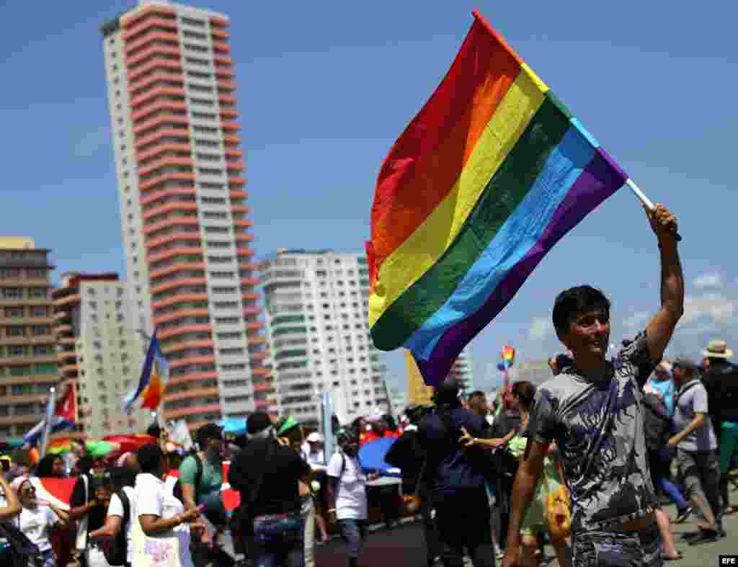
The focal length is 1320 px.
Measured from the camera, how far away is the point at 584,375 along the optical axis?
5148 mm

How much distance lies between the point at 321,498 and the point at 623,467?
17729mm

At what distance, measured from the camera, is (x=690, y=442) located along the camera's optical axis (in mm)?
13367

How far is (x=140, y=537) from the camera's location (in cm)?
945

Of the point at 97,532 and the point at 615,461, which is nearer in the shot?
the point at 615,461

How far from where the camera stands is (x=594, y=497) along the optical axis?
5023 mm

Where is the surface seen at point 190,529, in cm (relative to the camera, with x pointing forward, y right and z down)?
(1031, -139, 192)

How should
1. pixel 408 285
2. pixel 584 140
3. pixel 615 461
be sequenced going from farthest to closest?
pixel 408 285, pixel 584 140, pixel 615 461

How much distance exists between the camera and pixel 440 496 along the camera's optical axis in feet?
32.9

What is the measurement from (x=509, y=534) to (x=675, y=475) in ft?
55.3

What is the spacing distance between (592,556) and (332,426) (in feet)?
61.6

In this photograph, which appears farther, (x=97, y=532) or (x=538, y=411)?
(x=97, y=532)

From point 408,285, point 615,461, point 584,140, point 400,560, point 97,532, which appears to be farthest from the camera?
point 400,560

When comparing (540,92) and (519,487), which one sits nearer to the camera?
(519,487)

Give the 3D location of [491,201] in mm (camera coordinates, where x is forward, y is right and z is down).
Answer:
(7867, 727, -489)

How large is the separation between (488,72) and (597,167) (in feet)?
3.94

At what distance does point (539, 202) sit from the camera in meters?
7.46

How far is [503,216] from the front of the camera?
773 centimetres

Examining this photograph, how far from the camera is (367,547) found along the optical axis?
63.0 ft

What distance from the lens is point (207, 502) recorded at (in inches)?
473

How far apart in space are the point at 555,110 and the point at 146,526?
4252mm

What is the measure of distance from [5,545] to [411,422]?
522 centimetres

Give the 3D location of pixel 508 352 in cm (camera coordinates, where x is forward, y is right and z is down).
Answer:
(2873, 303, 150)
